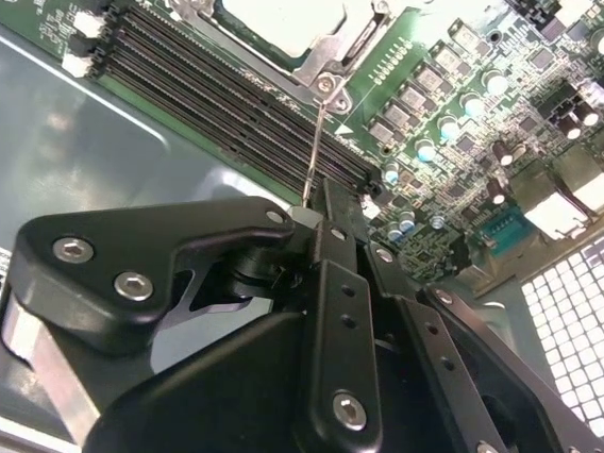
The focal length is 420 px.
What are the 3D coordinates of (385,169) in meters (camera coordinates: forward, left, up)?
(0.212, -0.042, 0.029)

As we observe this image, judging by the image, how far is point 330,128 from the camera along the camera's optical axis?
206 mm

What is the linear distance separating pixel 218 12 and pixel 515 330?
0.192 metres

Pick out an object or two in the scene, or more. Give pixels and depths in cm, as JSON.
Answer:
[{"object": "cpu", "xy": [277, 9], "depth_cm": 16.7}, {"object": "thin rod", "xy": [314, 153], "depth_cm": 20.8}]

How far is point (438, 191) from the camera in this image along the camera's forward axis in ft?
0.722

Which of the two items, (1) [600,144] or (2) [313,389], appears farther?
(1) [600,144]

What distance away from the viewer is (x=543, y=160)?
200mm

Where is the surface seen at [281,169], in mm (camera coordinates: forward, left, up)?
(221, 11, 30)

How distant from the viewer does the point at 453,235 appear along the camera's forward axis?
0.777ft

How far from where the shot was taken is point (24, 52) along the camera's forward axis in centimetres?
19.3

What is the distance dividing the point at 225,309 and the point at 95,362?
0.044 meters

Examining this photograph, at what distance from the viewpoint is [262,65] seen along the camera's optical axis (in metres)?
0.187

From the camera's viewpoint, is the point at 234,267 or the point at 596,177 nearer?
the point at 234,267

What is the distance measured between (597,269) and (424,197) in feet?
0.275

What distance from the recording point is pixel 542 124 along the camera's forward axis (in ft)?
0.624

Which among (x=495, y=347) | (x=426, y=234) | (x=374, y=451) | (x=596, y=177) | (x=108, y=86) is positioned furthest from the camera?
(x=426, y=234)

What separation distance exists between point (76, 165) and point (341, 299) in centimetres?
17.5

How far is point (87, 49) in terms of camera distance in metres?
0.179
